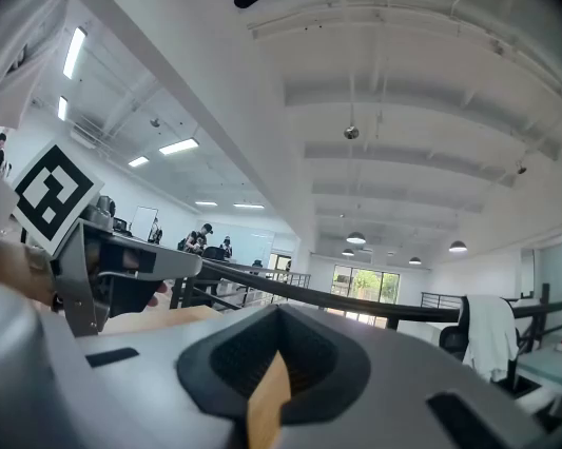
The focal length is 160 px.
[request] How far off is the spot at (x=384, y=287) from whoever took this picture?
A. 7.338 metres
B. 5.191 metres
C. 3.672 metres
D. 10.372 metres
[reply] B
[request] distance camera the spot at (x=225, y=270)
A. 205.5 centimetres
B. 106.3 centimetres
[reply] B
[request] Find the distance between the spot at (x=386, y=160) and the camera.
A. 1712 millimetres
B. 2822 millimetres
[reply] B
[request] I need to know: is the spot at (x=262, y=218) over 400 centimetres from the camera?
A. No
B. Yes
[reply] B
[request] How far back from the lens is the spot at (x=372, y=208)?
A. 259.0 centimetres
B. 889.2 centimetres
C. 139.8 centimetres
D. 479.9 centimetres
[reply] D
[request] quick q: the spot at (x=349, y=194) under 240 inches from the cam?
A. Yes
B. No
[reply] A
